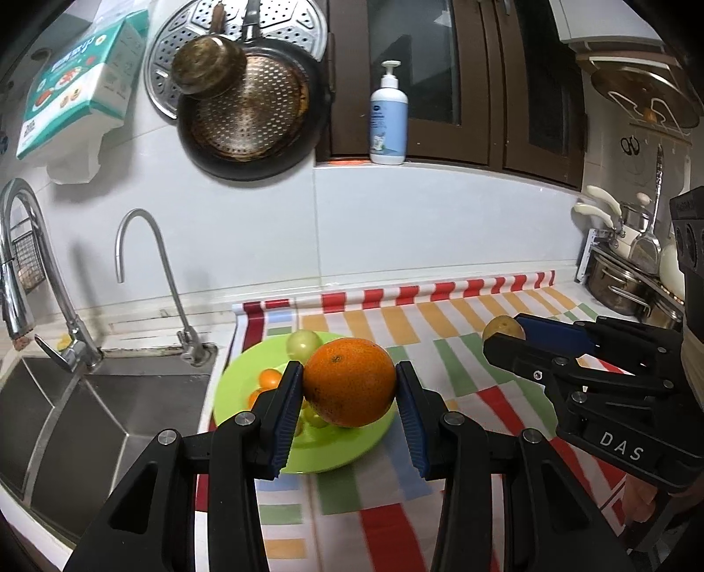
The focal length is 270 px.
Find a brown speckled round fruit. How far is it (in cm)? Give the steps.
Pixel: (350, 374)
Endpoints: (303, 382), (395, 382)
Apparent size = 395 − 303 = 92 px
Physical size ≈ 3.9 cm
Distance from the camera = focal length × physical size ÷ apparent size = 270 × 3.9 ÷ 92 = 11.4 cm
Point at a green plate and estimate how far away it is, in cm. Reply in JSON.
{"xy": [328, 447], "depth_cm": 24.3}
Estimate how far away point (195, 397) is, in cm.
32.6
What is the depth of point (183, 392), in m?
0.333
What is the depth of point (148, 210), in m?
0.341
